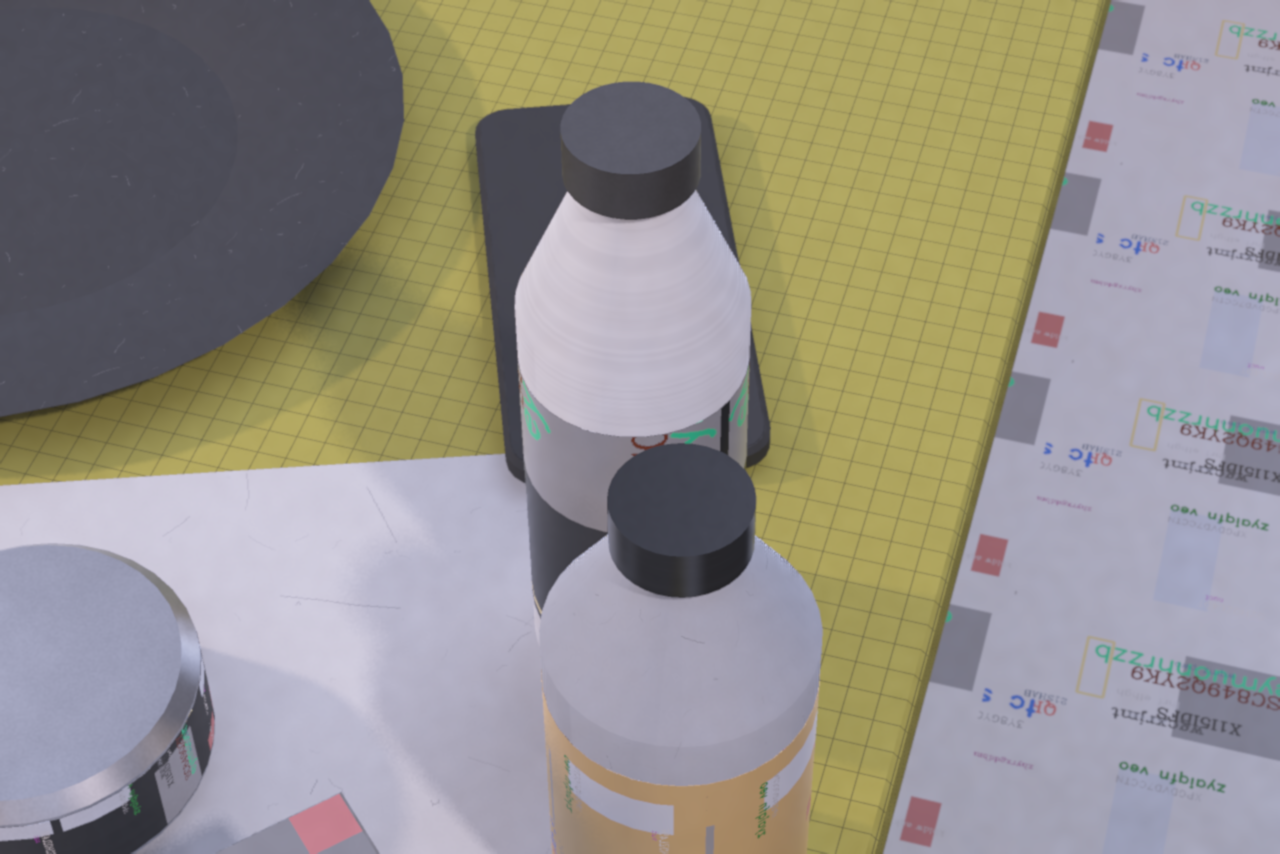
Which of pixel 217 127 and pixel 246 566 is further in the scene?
pixel 217 127

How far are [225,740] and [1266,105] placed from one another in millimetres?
1716

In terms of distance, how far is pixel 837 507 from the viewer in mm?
694

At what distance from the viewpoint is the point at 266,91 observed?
0.802 m

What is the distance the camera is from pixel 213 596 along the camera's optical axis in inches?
26.52

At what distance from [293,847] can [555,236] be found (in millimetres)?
143

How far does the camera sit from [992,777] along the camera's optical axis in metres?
1.727

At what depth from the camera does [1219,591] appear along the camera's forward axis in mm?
1833

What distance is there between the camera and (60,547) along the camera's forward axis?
640mm

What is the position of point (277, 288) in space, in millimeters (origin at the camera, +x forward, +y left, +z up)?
(730, 104, 40)

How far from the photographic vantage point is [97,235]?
763 millimetres

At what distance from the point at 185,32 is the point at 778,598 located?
15.09 inches

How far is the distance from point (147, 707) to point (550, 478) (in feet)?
0.365

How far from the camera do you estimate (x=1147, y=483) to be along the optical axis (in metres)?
1.903

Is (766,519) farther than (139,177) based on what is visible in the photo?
No

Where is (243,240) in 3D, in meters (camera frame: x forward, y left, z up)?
(0.752, 0.117, 0.055)

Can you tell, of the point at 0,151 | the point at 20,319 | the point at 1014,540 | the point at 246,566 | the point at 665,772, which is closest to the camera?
the point at 665,772
